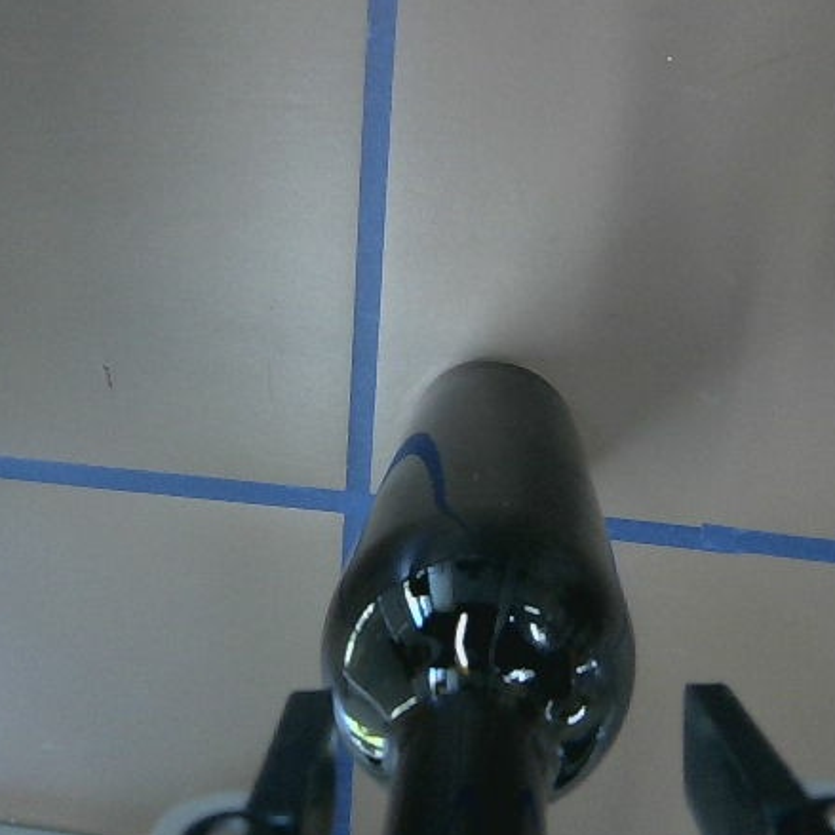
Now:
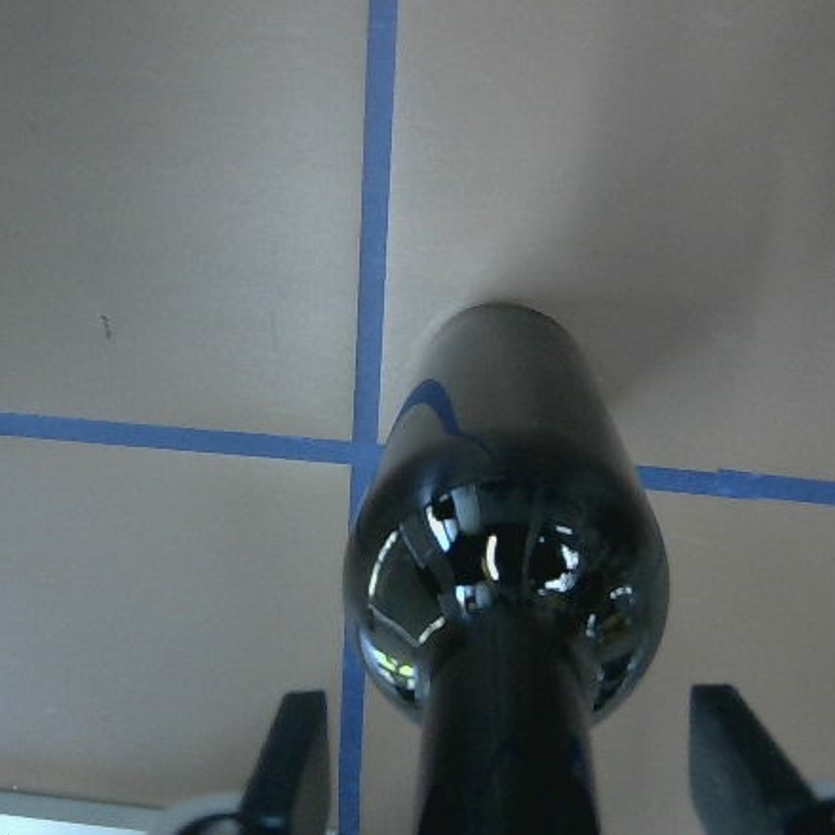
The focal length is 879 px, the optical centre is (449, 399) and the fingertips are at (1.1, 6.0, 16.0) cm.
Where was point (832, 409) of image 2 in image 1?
[815, 468]
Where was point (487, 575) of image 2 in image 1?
[457, 658]
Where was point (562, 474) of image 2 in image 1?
[532, 555]
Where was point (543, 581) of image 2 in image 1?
[507, 670]
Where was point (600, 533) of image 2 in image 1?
[566, 612]
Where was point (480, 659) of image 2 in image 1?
[445, 741]
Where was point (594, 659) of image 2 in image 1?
[554, 740]
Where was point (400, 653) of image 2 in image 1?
[371, 723]
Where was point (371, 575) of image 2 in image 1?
[348, 643]
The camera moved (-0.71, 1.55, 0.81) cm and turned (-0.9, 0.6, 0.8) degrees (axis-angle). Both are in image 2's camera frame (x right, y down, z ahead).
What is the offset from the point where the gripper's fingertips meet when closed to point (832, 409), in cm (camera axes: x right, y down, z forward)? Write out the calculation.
Match in image 1: (815, 468)
Lens distortion: small
Without the rotation = (815, 468) rotated by (0.9, -0.6, -0.8) degrees = (805, 449)
Disparity in y = 449 − 409 = 40 px
Pixels from centre = 449 − 399 = 50 px
Depth = (focal length × move down − pixels from centre × move ahead) ÷ disparity = (879 × 1.55 − 50 × 0.81) ÷ 40 = (1362.45 − 40.5) ÷ 40 = 1321.95 ÷ 40 = 33.0 cm
Right of the camera = (x − centre x) × depth ÷ focal length = (832 − 449) × 33.0 ÷ 879 = 14.4 cm
Down from the camera = (y − centre y) × depth ÷ focal length = (409 − 399) × 33.0 ÷ 879 = 0.4 cm
From the fingertips = (right, down, depth) − fingertips = (14.4, 0.4, 33.0) − (1.1, 6.0, 16.0) = (13.3, -5.6, 17.0) cm
Would the fingertips close on that exact spot? no
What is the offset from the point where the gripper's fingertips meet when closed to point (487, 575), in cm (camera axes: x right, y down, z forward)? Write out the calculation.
Match in image 1: (457, 658)
Lens distortion: small
Without the rotation = (457, 658) rotated by (0.9, -0.6, -0.8) degrees = (451, 643)
Disparity in y = 643 − 575 = 68 px
Pixels from centre = 643 − 399 = 244 px
Depth = (focal length × move down − pixels from centre × move ahead) ÷ disparity = (879 × 1.55 − 244 × 0.81) ÷ 68 = (1362.45 − 197.64) ÷ 68 = 1164.81 ÷ 68 = 17.1 cm
Right of the camera = (x − centre x) × depth ÷ focal length = (487 − 449) × 17.1 ÷ 879 = 0.7 cm
Down from the camera = (y − centre y) × depth ÷ focal length = (575 − 399) × 17.1 ÷ 879 = 3.4 cm
From the fingertips = (right, down, depth) − fingertips = (0.7, 3.4, 17.1) − (1.1, 6.0, 16.0) = (-0.4, -2.6, 1.1) cm
Would the fingertips close on that exact spot? no
